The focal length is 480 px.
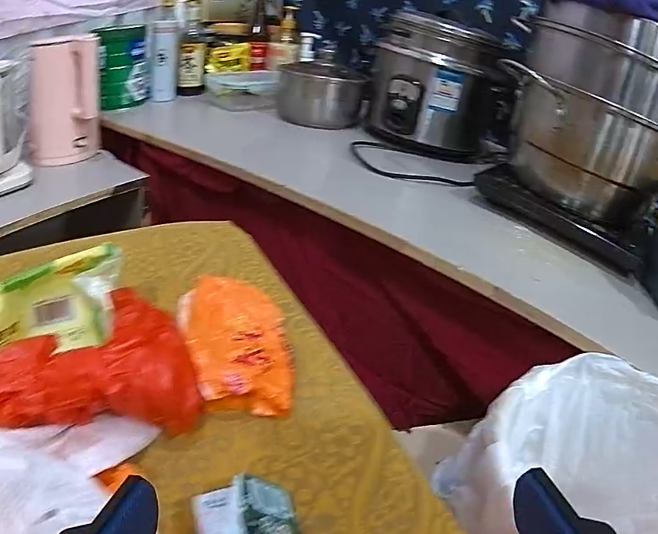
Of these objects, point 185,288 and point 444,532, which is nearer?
point 444,532

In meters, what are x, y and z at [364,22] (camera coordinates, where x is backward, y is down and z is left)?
(-1.126, -0.645, -0.089)

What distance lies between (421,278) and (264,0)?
0.877 metres

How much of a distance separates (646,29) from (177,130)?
758mm

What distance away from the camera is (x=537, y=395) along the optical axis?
375 millimetres

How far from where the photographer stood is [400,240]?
548 mm

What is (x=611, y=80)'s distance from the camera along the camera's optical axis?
509mm

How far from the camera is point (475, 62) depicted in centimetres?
77.8

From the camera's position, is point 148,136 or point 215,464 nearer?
point 215,464

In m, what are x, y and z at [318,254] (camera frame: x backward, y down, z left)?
(-0.759, -0.020, 0.017)

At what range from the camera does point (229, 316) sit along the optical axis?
38.3 centimetres

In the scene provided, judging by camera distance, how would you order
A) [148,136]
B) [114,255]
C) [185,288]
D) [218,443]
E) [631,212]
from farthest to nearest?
1. [148,136]
2. [631,212]
3. [185,288]
4. [114,255]
5. [218,443]

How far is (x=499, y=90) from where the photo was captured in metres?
0.815

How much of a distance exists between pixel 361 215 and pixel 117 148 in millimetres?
588

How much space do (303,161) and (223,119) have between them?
27.6cm

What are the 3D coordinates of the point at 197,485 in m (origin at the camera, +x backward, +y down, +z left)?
(-0.273, 0.137, 0.085)

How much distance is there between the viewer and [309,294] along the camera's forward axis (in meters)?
0.805

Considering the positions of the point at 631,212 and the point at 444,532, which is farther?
the point at 631,212

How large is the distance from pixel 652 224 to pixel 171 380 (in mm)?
633

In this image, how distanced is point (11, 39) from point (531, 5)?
105.6 centimetres

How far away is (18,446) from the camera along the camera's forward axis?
207 mm

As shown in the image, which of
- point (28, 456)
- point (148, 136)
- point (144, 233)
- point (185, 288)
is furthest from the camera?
point (148, 136)

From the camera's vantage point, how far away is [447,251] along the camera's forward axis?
541mm
